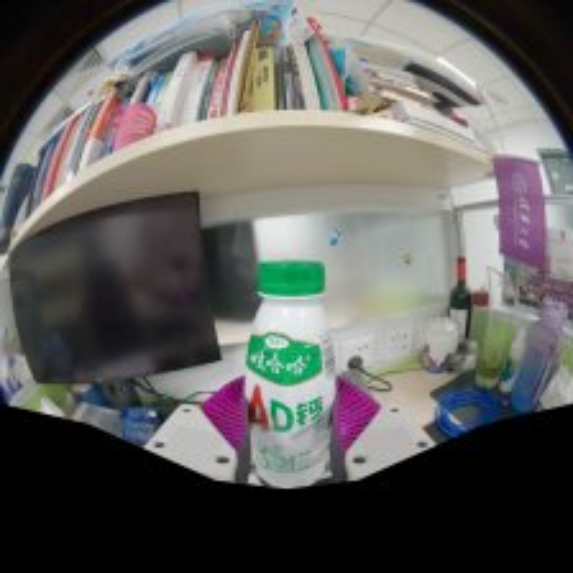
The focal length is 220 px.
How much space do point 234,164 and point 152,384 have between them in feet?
1.689

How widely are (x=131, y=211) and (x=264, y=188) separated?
25.8 centimetres

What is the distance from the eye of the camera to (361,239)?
18.90 inches

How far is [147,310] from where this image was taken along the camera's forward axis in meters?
0.331

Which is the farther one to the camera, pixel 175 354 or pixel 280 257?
pixel 280 257

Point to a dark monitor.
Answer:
(113,287)

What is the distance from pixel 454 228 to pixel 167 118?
0.707 metres

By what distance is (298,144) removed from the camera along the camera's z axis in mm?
235

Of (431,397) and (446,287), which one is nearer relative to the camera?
(431,397)

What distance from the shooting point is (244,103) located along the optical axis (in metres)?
0.200

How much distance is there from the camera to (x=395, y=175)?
0.373 m

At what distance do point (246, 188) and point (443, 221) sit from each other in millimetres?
536

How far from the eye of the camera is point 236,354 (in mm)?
455

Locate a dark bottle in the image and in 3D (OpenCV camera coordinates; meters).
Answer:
(461,313), at (0.448, 0.073, 0.441)

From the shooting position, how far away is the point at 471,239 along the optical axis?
457 mm

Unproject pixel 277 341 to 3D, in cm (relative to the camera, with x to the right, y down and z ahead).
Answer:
(-0.5, 2.5, 9.7)

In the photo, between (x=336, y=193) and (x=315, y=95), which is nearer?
(x=315, y=95)

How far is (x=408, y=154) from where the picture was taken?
0.847 ft

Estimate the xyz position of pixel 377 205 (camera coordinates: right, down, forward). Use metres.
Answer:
(0.205, -0.182, 0.461)
